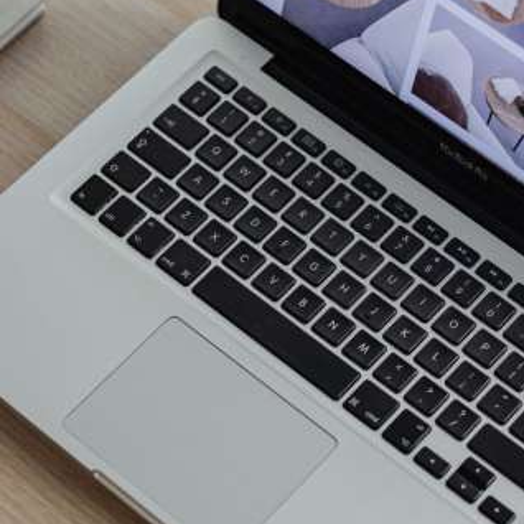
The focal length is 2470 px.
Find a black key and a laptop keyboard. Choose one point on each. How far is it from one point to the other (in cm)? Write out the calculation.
Black key: pixel (277, 333), depth ≈ 114.9 cm
Laptop keyboard: pixel (358, 295), depth ≈ 115.8 cm
Offset in the image plane ≈ 4.2 cm
Depth offset = 115.8 - 114.9 = 0.9 cm
Straight-line distance = sqrt(offset in the image plane^2 + depth offset^2) = sqrt(4.2^2 + 0.9^2) = 4.3 cm
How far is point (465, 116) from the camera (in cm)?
116.2
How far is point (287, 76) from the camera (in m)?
1.21
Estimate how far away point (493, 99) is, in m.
1.15
